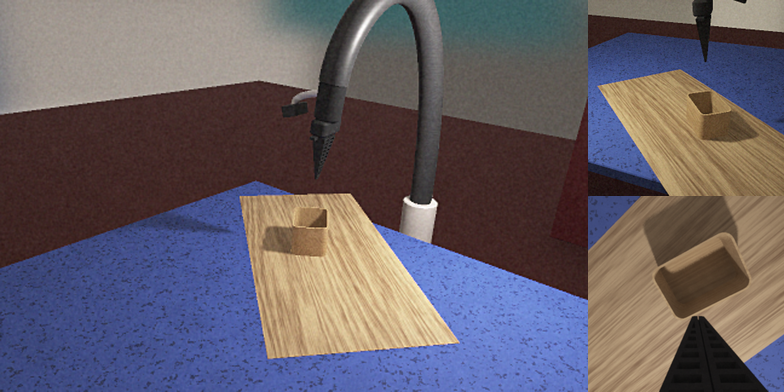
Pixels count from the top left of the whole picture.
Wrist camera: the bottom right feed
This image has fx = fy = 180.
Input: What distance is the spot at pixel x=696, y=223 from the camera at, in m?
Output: Around 0.273 metres.
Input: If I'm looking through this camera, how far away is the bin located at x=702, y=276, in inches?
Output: That's 11.4 inches.
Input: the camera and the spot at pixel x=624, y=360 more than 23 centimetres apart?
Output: yep
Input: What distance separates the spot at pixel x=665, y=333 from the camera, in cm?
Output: Close to 31.7 centimetres.
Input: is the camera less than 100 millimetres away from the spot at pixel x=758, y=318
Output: nope
